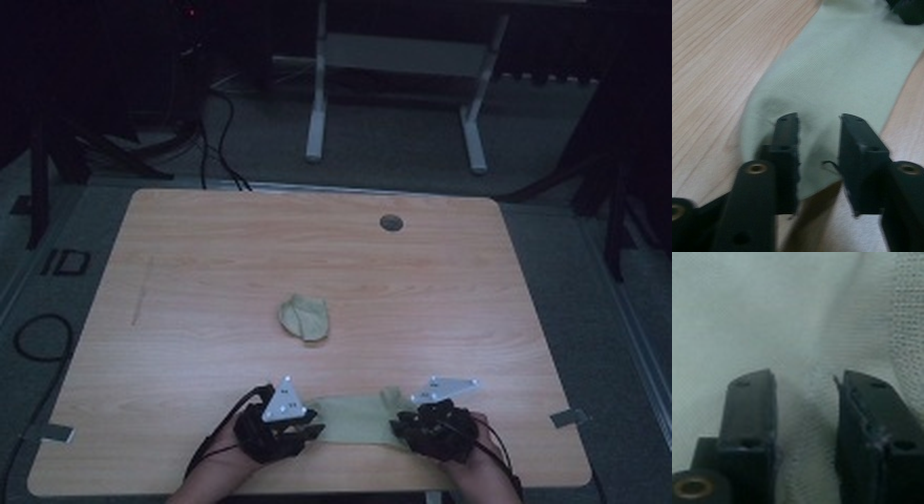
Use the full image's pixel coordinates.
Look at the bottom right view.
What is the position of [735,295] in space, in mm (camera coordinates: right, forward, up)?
(-14, 110, 19)

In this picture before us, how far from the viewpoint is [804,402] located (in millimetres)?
97

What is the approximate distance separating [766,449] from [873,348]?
36 mm

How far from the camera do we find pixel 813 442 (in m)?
0.094

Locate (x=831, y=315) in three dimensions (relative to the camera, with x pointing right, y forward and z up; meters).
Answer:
(0.007, 0.103, 0.013)

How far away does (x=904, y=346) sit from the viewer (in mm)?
99

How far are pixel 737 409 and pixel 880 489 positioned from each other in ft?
0.092

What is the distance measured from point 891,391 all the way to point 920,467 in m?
0.021

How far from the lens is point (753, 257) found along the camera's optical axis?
11.4cm

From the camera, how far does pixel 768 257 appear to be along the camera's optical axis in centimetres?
11.3

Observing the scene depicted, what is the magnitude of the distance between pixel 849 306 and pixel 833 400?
0.020 metres

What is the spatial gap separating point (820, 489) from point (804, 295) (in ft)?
0.140

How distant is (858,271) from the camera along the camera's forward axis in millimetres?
104

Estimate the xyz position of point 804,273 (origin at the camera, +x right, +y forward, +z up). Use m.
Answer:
(0.001, 0.110, 0.023)

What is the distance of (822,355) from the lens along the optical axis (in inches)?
3.96

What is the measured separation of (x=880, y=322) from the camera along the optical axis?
99 millimetres

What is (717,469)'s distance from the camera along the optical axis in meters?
0.075
